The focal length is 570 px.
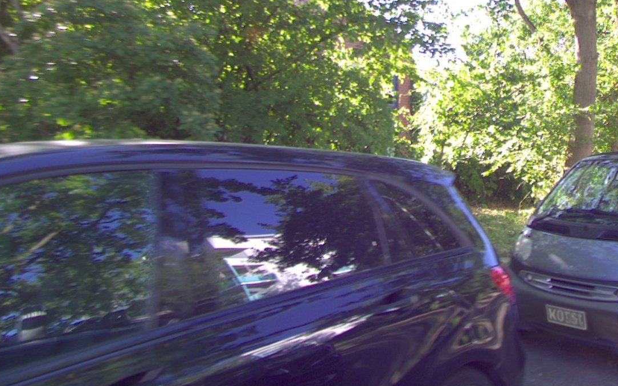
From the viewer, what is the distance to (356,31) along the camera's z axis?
6385 mm

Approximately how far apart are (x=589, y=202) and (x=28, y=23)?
4.86 m

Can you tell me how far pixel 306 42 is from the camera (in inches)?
301

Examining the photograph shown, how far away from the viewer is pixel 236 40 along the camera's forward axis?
23.5 feet

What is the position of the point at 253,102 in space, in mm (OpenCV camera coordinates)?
(-682, -1116, 7312)

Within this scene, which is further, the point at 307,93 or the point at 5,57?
the point at 307,93

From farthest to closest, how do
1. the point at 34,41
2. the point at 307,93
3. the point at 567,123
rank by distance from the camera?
the point at 567,123 > the point at 307,93 > the point at 34,41

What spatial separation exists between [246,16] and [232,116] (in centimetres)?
135

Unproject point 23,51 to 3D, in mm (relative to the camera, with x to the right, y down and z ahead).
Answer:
(-1961, -960, 4195)

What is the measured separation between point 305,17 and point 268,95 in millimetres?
1148

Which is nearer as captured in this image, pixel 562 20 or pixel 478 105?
pixel 478 105

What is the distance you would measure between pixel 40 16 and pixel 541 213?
14.2 ft

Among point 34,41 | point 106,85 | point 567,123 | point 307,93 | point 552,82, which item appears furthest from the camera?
point 567,123

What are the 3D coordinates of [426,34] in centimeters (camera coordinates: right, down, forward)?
(143, -185, 665)

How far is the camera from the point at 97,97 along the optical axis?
4446 millimetres

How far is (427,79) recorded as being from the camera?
812 centimetres

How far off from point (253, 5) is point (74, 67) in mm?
2881

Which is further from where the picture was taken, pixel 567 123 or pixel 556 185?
pixel 567 123

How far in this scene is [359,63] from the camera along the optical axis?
8599 millimetres

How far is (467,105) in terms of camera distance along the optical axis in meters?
9.53

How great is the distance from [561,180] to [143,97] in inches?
139

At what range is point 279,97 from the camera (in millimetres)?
7255

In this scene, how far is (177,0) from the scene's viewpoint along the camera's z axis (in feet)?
22.0
